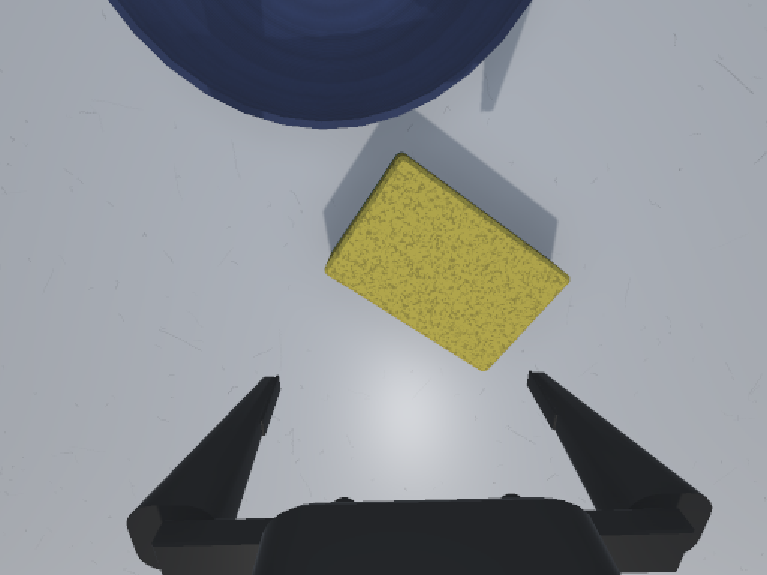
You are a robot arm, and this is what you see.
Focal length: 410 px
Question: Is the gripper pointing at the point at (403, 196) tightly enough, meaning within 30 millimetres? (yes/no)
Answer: No

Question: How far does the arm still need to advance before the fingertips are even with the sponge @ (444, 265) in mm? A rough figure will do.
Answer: 71

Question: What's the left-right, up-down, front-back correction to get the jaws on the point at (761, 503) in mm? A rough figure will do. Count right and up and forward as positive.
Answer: +278, -181, +89

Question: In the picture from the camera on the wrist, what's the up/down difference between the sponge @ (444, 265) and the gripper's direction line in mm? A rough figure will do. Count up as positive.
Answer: +18

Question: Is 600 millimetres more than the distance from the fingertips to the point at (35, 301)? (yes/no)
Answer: Yes

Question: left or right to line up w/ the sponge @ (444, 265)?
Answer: right

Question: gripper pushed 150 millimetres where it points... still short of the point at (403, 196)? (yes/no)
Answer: No

